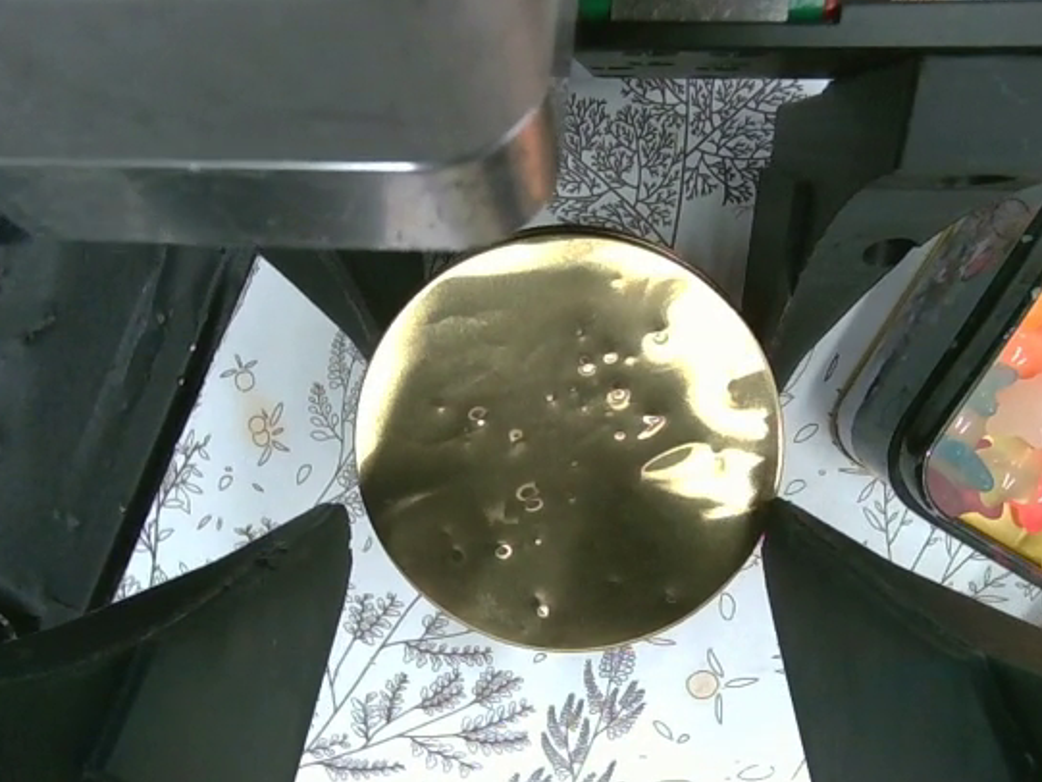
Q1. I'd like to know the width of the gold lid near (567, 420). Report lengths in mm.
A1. about 80 mm

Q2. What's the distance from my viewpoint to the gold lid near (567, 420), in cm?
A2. about 14.0 cm

